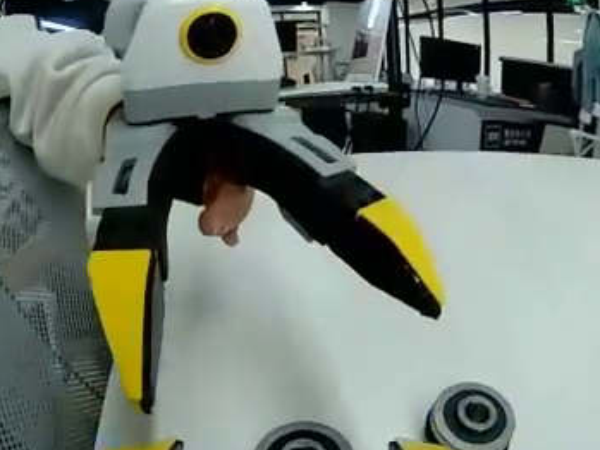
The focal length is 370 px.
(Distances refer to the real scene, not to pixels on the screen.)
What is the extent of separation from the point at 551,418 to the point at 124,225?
0.216 m

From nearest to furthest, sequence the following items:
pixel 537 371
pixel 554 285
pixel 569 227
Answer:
pixel 537 371, pixel 554 285, pixel 569 227

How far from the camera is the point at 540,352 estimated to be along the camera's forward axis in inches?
7.19

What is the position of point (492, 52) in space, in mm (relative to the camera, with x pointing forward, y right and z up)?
(3392, 2179, 2019)

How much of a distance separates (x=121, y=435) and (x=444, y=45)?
112.18 inches

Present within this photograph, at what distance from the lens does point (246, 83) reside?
0.526 ft

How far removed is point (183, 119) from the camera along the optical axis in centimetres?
16.0

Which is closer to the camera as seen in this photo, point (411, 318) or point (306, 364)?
point (306, 364)

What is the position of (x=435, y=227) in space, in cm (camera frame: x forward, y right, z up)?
(34.8, 13.6, 0.0)

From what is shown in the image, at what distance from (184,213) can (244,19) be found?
301 mm

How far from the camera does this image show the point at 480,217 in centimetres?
37.0

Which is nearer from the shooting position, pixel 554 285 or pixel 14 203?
pixel 14 203

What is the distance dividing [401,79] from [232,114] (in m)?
0.734

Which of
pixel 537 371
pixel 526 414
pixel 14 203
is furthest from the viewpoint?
pixel 14 203

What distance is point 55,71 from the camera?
0.695 ft

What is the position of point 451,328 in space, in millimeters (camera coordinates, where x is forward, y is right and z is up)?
(212, 98, -64)

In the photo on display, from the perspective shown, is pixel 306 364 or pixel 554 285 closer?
pixel 306 364

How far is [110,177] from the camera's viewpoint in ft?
0.414

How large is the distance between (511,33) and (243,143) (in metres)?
4.240

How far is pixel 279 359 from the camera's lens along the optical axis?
196 mm

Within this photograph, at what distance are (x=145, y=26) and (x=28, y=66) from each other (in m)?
0.172

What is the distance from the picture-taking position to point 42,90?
210 mm

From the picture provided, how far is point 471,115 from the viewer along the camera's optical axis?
191.3 cm
